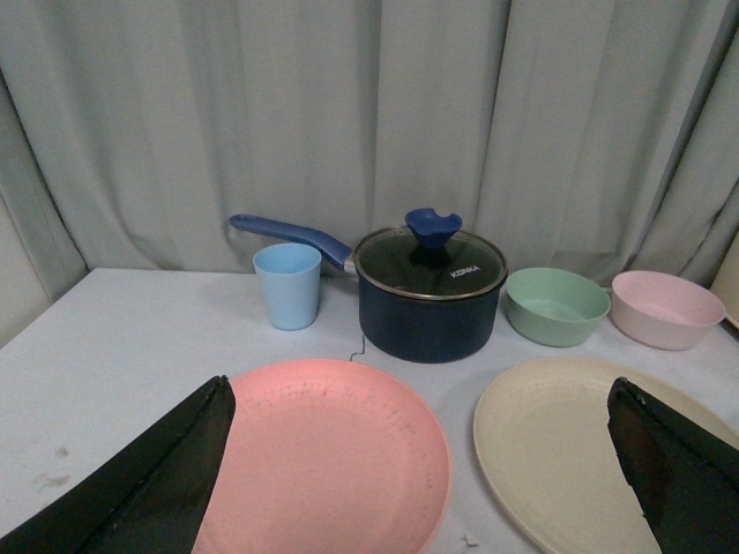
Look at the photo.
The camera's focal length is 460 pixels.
<question>In this image, which is closer: the pink plate at <323, 456> or point <47, 132>?
(a) point <47, 132>
(b) the pink plate at <323, 456></question>
<answer>b</answer>
<question>How far does the camera sit from point <632, 27>?
(a) 2183 millimeters
(b) 212 millimeters
(c) 1003 millimeters
(d) 461 millimeters</question>
<answer>d</answer>
<question>Range to point <308, 76>?
(a) 485 millimeters
(b) 2341 millimeters
(c) 221 millimeters
(d) 1066 millimeters</question>
<answer>a</answer>
